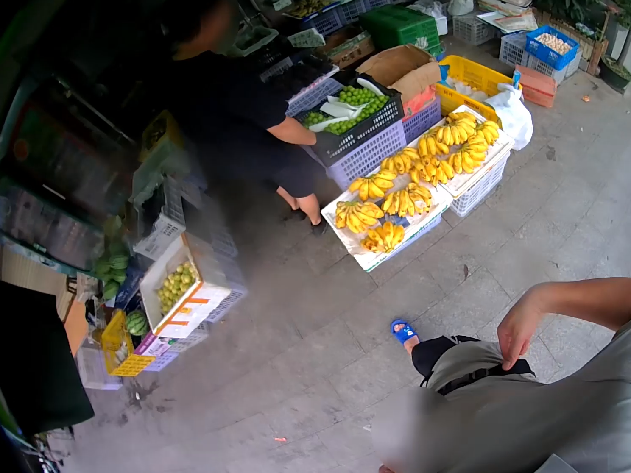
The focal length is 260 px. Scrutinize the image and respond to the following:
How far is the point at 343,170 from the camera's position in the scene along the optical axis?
4.318 feet

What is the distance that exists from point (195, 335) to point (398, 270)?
5.083 feet

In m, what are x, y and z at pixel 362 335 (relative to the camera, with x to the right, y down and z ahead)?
(0.259, 0.570, 1.414)

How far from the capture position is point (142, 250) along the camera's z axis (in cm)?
139.8

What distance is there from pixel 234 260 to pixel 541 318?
206.6 centimetres

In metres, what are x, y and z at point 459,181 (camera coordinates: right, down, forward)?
(0.733, -0.284, 1.181)

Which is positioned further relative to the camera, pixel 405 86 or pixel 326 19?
pixel 326 19

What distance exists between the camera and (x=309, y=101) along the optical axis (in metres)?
1.527

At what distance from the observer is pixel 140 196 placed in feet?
5.150

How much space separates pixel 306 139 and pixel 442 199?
728 millimetres

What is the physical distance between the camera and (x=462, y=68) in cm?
145.7

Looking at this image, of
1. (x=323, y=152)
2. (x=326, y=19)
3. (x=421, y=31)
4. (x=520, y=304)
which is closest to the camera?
(x=520, y=304)

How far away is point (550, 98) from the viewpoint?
1.244 metres

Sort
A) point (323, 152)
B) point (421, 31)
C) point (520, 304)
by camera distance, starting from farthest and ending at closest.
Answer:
point (421, 31)
point (323, 152)
point (520, 304)

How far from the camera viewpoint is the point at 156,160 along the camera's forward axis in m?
1.801

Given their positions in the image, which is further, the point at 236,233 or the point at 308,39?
the point at 236,233

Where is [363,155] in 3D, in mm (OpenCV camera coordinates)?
(244, -423, 1311)

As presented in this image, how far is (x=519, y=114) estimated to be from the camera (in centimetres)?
111.6

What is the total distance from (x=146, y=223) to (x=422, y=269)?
1.845 m

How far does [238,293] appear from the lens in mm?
1812

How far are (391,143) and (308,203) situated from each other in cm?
57.9

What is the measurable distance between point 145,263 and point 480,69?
2.855m

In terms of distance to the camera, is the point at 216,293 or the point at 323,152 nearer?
the point at 323,152
